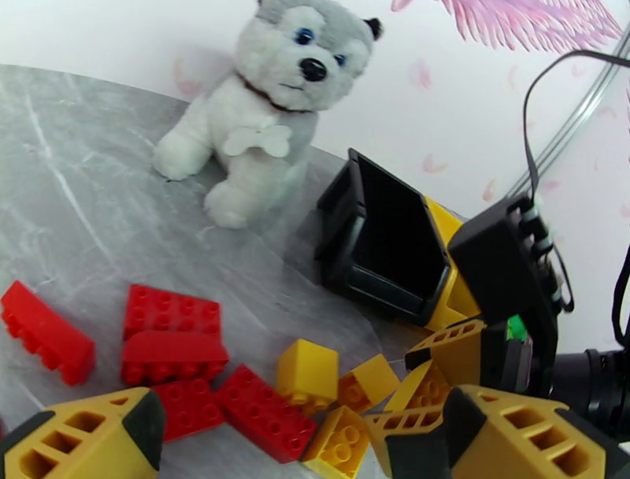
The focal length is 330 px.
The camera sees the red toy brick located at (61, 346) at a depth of 126mm.
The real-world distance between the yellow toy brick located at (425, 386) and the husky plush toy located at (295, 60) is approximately 237mm.
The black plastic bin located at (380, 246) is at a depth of 422mm.
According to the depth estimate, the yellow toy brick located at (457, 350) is 192mm from the camera.
